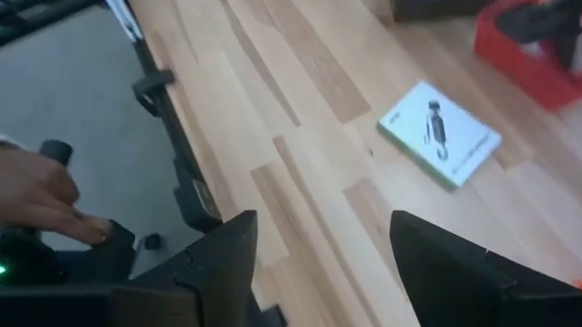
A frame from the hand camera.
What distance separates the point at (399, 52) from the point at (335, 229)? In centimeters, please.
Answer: 26.5 centimeters
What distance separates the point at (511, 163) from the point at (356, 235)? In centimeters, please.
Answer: 20.4 centimeters
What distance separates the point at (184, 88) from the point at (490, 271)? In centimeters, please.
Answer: 46.4 centimeters
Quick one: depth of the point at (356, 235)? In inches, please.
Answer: 14.3 inches
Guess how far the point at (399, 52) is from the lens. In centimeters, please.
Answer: 44.9 centimeters
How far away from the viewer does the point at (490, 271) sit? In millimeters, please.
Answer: 63 millimeters
